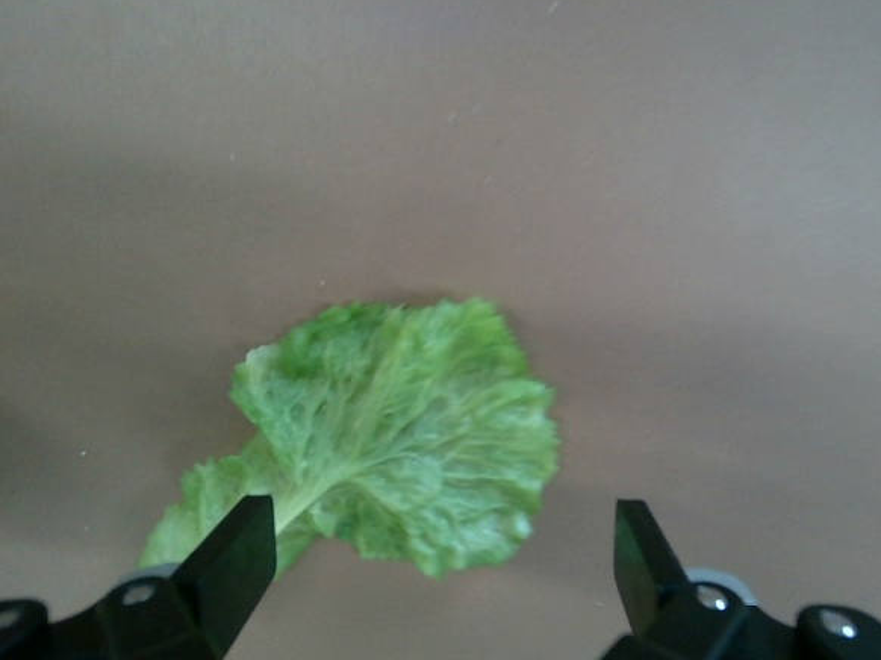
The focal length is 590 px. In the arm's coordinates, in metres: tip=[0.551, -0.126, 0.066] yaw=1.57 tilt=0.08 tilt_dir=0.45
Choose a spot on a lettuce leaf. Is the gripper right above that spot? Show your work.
Lettuce leaf: pixel (404, 441)
Where the gripper would land: (452, 434)
Gap right in the picture ≈ -0.017 m
Gap up in the picture ≈ -0.001 m
Picture right, in the arm's axes = (cos(yaw), sin(yaw)) = (cos(1.57), sin(1.57)) = (0.001, 1.000)
Picture up, in the arm's axes = (-sin(yaw), cos(yaw)) = (-1.000, 0.001)
Move = gap right × picture right + gap up × picture up = -0.017 × (0.001, 1.000) + (-0.001) × (-1.000, 0.001) = (0.001, -0.017) m
Target = tip + move = (0.551, -0.126) + (0.001, -0.017) = (0.552, -0.143) m
Distance to move = √(0.001² + (-0.017)²) = 0.017 m
Lined up (within 0.02 m)? 0.017 < 0.02, so yes
